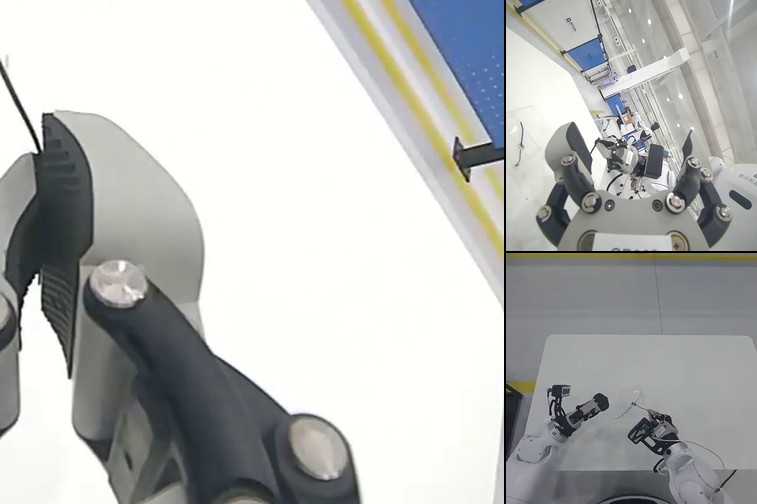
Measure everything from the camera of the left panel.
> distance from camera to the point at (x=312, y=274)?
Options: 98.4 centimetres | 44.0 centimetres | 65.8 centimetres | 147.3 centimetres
44.0 centimetres
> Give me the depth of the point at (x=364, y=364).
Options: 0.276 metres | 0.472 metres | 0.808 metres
0.472 metres
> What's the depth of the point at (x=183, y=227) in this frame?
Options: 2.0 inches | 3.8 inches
3.8 inches
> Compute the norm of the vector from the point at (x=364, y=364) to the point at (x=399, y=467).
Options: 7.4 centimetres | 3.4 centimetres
7.4 centimetres
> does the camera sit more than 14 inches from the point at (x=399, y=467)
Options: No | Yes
Yes
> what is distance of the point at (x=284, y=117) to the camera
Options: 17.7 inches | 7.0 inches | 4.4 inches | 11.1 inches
17.7 inches
